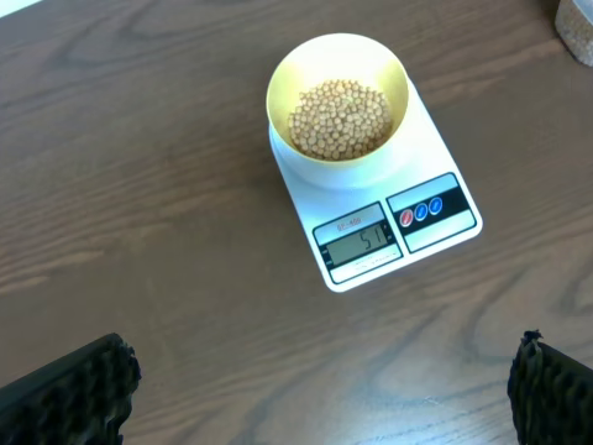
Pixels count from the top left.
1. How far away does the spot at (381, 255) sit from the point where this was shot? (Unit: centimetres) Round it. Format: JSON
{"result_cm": 35}
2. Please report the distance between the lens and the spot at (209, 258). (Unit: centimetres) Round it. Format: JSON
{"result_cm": 40}
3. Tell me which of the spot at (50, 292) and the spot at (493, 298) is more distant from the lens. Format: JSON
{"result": "spot at (50, 292)"}
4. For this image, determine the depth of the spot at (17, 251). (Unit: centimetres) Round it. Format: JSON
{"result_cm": 43}
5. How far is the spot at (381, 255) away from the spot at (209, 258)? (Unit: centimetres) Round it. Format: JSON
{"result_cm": 16}
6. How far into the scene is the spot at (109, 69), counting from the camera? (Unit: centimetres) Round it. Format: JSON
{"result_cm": 48}
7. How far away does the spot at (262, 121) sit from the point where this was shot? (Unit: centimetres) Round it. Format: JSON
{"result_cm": 43}
